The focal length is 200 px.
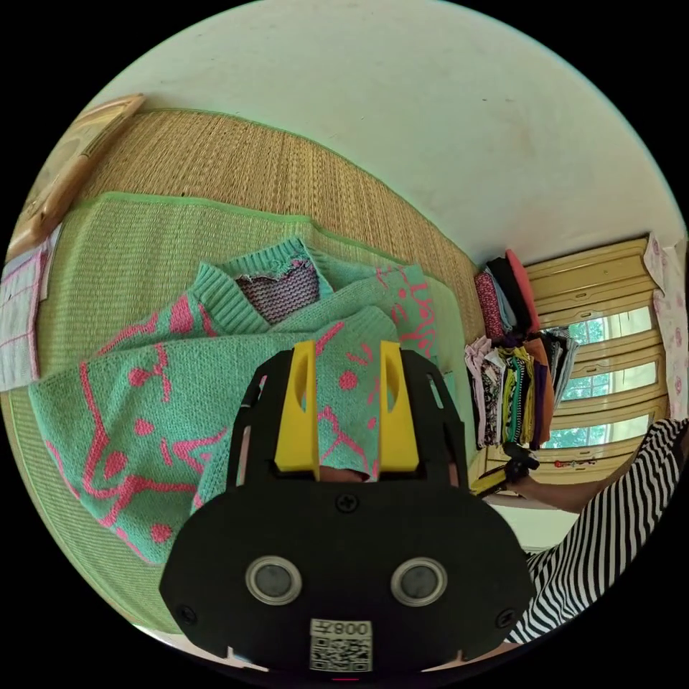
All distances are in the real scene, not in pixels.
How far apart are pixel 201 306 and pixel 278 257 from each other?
12.3cm

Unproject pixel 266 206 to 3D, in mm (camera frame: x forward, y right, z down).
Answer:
(259, -131, -230)

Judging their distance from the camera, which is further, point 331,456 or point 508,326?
point 508,326

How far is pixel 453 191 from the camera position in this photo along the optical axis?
0.516 meters

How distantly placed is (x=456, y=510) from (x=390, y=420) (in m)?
0.042

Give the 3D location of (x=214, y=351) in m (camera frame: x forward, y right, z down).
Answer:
(0.171, -0.130, 0.000)

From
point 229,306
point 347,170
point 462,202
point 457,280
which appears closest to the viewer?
point 229,306

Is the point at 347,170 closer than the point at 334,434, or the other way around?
the point at 334,434

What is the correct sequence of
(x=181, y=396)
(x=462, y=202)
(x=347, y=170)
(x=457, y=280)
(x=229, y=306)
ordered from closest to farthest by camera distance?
(x=181, y=396) < (x=229, y=306) < (x=347, y=170) < (x=462, y=202) < (x=457, y=280)

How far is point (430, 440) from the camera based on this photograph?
0.068 meters

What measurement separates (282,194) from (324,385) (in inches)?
12.83

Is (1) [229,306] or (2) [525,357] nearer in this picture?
(1) [229,306]

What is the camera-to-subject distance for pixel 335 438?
0.208 m

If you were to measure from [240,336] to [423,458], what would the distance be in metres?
0.194

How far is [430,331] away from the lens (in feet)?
1.392

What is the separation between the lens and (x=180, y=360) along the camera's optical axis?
0.151 metres

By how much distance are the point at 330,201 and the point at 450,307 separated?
0.524 meters

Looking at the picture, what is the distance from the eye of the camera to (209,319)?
18.5 centimetres

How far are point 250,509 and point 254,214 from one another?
339 millimetres

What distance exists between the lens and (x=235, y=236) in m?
0.226

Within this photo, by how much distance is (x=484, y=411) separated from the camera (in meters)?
0.693

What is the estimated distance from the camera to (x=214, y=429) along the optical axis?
16.2 centimetres

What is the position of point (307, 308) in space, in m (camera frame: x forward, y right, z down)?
(0.243, -0.051, -0.051)
